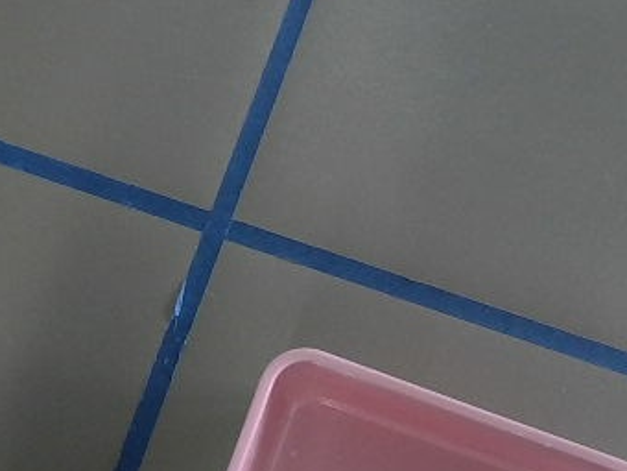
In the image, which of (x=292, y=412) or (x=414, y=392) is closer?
(x=414, y=392)

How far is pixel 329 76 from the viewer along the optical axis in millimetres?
400

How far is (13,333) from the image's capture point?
371 mm

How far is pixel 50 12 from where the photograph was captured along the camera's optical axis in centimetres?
40.5

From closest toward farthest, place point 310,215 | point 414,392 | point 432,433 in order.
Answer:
point 414,392, point 432,433, point 310,215

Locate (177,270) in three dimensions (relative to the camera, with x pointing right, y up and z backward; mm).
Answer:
(-60, -16, -378)

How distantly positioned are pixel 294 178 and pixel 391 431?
12.1cm

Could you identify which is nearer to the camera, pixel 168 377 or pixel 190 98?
pixel 168 377

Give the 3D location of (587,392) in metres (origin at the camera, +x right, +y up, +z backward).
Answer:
(0.121, -0.069, -0.369)

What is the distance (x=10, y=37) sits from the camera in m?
0.402

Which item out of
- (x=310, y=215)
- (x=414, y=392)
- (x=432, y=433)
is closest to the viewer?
(x=414, y=392)

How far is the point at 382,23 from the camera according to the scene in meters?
0.407

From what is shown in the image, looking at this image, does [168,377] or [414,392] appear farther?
[168,377]

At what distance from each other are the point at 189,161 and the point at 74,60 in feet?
0.232

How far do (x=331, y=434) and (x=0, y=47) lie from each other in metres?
0.230

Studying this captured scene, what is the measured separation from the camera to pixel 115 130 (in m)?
0.393

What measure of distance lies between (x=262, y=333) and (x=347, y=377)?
10.8cm

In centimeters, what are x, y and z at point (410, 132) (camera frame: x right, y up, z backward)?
(4.5, 4.7, -39.5)

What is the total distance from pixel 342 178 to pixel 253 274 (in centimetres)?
5.9

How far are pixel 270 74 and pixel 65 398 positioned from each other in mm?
171

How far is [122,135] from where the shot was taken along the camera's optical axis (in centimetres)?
39.2

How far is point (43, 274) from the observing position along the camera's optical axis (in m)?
0.377

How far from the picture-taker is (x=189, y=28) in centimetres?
40.4
